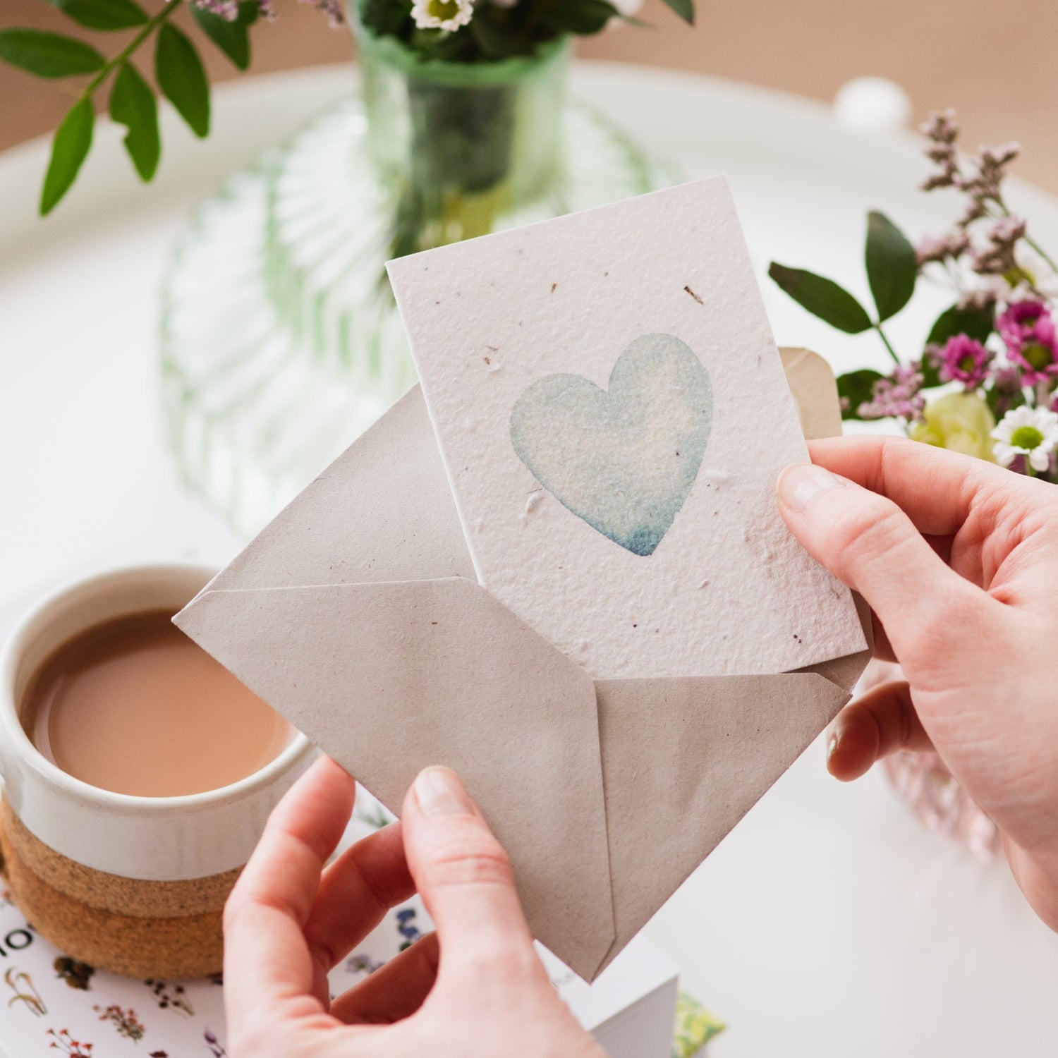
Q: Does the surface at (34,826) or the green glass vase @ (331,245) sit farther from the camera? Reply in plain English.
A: I'd go with the green glass vase @ (331,245).
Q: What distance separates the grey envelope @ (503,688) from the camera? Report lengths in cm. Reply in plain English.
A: That's 36 centimeters.
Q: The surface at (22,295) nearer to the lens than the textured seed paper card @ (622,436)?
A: No
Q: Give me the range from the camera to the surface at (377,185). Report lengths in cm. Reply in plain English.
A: Maybe 54 centimeters.
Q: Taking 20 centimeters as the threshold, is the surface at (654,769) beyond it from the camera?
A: Yes
